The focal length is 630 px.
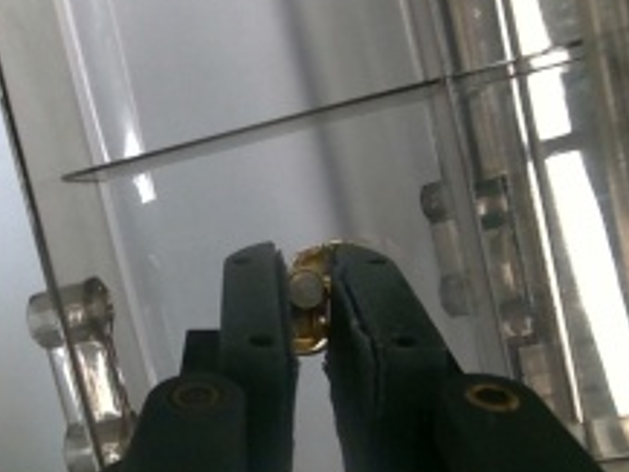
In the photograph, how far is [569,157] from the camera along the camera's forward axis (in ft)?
0.573

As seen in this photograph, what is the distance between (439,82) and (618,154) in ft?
0.164

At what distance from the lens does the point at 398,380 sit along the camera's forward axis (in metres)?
0.077

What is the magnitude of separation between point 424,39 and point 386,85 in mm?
15

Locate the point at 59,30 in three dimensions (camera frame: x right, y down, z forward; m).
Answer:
(-0.075, -0.061, 0.180)

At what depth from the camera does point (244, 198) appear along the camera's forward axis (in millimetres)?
182

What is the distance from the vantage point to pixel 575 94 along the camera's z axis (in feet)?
0.569

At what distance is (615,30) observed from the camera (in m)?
0.172

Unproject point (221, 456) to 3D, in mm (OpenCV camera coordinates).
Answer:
(-9, 21, 60)

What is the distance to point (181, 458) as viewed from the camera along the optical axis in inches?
2.33

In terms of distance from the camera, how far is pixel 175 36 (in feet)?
0.588

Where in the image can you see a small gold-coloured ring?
(305,308)

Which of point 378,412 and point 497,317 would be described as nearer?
point 378,412

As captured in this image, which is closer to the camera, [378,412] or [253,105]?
[378,412]

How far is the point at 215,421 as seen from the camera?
65mm

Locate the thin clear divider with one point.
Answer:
[259,131]

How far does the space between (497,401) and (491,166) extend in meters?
0.114

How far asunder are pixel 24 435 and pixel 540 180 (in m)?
0.173
